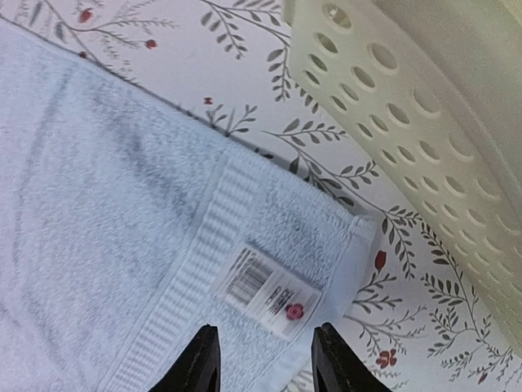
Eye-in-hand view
[request] from the fingertips, is the label under 20 mm away
Reply YES or NO.
[reply] NO
[request] Compared with the jaws, is the blue towel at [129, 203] on the left or the right?
[reply] left
[request] In the image seen by the wrist camera, must the arm shift upward or downward to aim at the blue towel?
[reply] up
[request] How far past the fingertips, in the pointing direction, is the blue towel? (in mm) Digits only.
[reply] 50
